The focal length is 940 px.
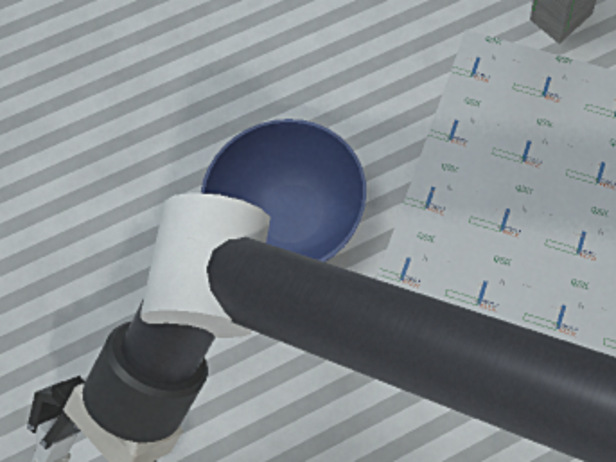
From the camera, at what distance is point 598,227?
0.785m

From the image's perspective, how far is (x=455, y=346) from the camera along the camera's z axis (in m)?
0.416

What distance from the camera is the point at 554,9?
0.811 metres

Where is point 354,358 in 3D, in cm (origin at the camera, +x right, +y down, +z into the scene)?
(2.3, 6.1, 45.2)

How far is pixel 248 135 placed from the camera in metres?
0.807

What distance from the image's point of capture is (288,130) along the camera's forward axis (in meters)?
0.811

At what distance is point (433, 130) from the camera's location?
83.6 cm

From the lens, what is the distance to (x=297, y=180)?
2.731 feet

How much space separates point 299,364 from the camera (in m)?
0.783

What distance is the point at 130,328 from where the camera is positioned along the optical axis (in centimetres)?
56.4
